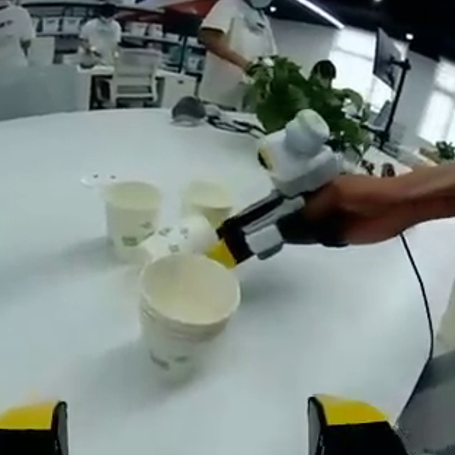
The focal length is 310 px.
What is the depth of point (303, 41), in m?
4.511
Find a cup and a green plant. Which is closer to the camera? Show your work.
Cup: at (192, 297), depth ~ 23.4 cm
Green plant: at (282, 92), depth ~ 69.9 cm
Compare the depths: 23.4 < 69.9
Answer: cup
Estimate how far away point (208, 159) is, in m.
0.759
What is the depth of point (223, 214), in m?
0.384
